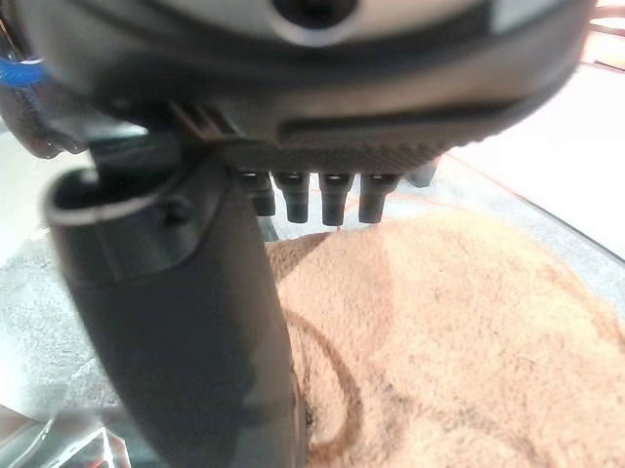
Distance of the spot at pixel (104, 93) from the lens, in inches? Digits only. 2.0
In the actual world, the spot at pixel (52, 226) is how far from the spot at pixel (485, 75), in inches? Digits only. 3.0
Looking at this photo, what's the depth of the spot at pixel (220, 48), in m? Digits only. 0.043
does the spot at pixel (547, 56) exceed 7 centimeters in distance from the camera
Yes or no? No.
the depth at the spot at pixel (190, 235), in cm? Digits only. 5.1
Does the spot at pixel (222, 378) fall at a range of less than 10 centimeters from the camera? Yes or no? Yes.
